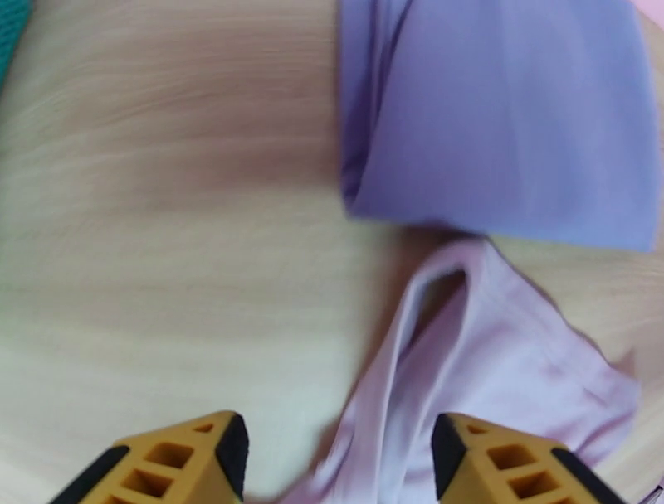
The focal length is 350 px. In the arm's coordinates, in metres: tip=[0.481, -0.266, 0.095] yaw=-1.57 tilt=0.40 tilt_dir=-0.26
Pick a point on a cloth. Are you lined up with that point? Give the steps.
Cloth: pixel (498, 357)
Going straight down, the gripper lands at: (322, 340)
Offset right in the picture ~ 0.102 m
Offset up in the picture ~ -0.017 m
Picture right, in the arm's axes = (cos(yaw), sin(yaw)) = (cos(-1.57), sin(-1.57)) = (0.001, -1.000)
Picture up, in the arm's axes = (-sin(yaw), cos(yaw)) = (1.000, 0.001)
Move = offset right * picture right + offset up * picture up = 0.102 * (0.001, -1.000) + (-0.017) * (1.000, 0.001) = (-0.017, -0.102) m
Goal = tip + move = (0.481, -0.266) + (-0.017, -0.102) = (0.464, -0.368) m
Length of the move = sqrt((-0.017)**2 + (-0.102)**2) = 0.103 m
Lined up (within 0.02 m)? 0.103 >= 0.02, so no
